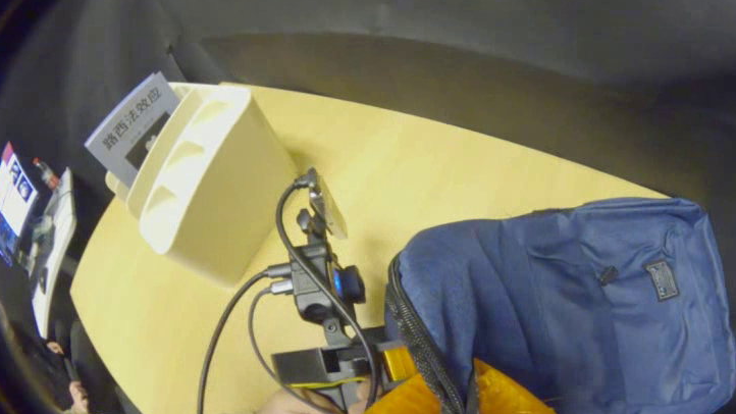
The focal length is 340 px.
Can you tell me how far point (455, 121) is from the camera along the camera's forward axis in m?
0.526

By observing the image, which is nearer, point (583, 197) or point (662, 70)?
point (662, 70)

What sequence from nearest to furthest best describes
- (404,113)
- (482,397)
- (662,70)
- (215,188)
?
1. (482,397)
2. (662,70)
3. (215,188)
4. (404,113)

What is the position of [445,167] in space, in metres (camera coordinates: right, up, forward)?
(0.114, 0.068, 0.488)

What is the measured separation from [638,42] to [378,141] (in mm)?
419

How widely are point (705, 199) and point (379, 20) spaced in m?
0.537

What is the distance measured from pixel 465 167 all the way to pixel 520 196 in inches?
3.80

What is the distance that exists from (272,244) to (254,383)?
234 mm

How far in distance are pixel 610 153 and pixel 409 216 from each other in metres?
0.301

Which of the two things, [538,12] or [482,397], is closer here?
[482,397]

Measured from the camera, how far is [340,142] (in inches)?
22.82

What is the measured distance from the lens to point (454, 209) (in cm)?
44.5

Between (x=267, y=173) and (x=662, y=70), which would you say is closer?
(x=662, y=70)

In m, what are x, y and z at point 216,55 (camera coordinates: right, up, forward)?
(-0.384, 0.407, 0.664)

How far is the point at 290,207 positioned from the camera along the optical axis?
52.9cm

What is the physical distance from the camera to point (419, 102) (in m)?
0.527

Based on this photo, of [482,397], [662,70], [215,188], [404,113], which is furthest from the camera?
[404,113]

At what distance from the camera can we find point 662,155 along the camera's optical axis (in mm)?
301

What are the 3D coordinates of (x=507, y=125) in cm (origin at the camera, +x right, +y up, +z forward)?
(20.0, 14.4, 45.9)

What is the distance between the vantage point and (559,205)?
402mm

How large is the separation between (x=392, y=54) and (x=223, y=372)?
57.5 cm

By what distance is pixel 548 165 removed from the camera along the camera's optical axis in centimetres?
44.4

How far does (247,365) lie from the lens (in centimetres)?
40.4
